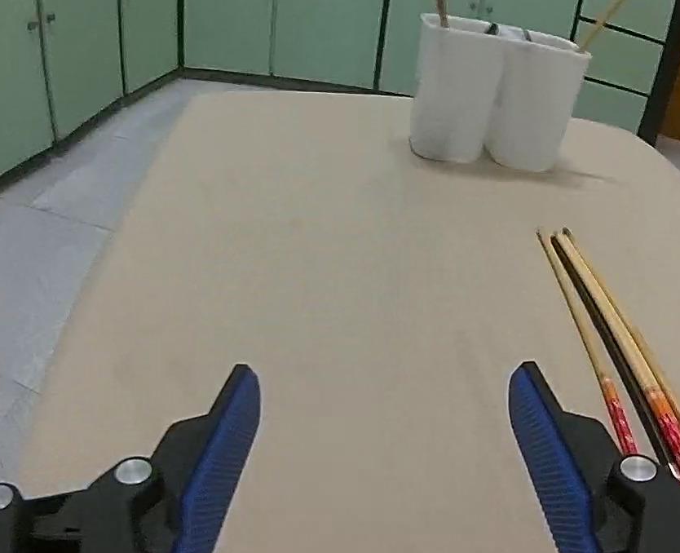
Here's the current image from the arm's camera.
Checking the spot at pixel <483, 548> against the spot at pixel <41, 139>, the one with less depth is the spot at pixel <483, 548>.
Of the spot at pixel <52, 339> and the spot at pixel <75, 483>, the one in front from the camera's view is the spot at pixel <75, 483>.
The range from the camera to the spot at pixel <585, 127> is 56 cm.
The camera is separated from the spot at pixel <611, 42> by 155 cm.
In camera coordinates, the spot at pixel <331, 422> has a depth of 22 cm.
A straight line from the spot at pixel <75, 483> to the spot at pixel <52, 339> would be 85 cm long.
